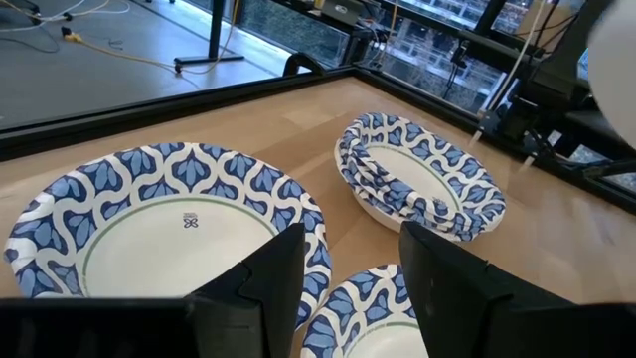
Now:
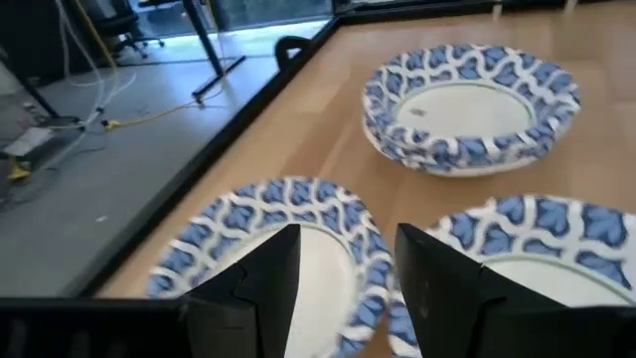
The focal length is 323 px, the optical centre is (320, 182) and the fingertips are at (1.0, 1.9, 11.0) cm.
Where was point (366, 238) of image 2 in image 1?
[313, 248]
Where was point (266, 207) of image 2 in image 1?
[223, 176]
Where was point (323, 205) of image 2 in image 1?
[281, 202]
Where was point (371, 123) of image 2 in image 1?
[344, 146]
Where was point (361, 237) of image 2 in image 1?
[308, 245]
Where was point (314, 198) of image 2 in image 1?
[276, 191]
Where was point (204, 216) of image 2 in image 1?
[156, 150]
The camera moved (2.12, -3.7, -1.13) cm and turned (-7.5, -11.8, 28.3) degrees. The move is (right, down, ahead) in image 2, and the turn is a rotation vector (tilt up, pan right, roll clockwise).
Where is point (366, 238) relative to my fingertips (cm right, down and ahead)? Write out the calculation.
In image 1: (313, 248)
Lens distortion: small
With the camera's turn undone = (313, 248) rotated by (7.5, 11.8, -28.3) degrees = (400, 187)
Shift in y = 187 − 238 = -51 px
Pixels from centre = 187 − 182 = 5 px
Depth = (focal length × move down − pixels from centre × move ahead) ÷ shift = (323 × (-3.7) − 5 × (-1.13)) ÷ (-51) = (-1195.1 − (-5.65)) ÷ (-51) = -1189.45 ÷ (-51) = 23.3 cm
Right of the camera = (x − centre x) × depth ÷ focal length = (366 − 320) × 23.3 ÷ 323 = 3.3 cm
Down from the camera = (y − centre y) × depth ÷ focal length = (238 − 182) × 23.3 ÷ 323 = 4.0 cm
From the fingertips = (right, down, depth) − fingertips = (3.3, 4.0, 23.3) − (1.0, 1.9, 11.0) = (2.3, 2.1, 12.3) cm
Between the fingers? no
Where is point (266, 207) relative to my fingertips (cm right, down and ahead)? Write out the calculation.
In image 1: (223, 176)
Lens distortion: small
With the camera's turn undone = (223, 176) rotated by (7.5, 11.8, -28.3) degrees = (288, 165)
Shift in y = 165 − 207 = -42 px
Pixels from centre = 165 − 182 = -17 px
Depth = (focal length × move down − pixels from centre × move ahead) ÷ shift = (323 × (-3.7) − (-17) × (-1.13)) ÷ (-42) = (-1195.1 − 19.21) ÷ (-42) = -1214.31 ÷ (-42) = 28.9 cm
Right of the camera = (x − centre x) × depth ÷ focal length = (266 − 320) × 28.9 ÷ 323 = -4.8 cm
Down from the camera = (y − centre y) × depth ÷ focal length = (207 − 182) × 28.9 ÷ 323 = 2.2 cm
From the fingertips = (right, down, depth) − fingertips = (-4.8, 2.2, 28.9) − (1.0, 1.9, 11.0) = (-5.8, 0.3, 17.9) cm
Between the fingers? no
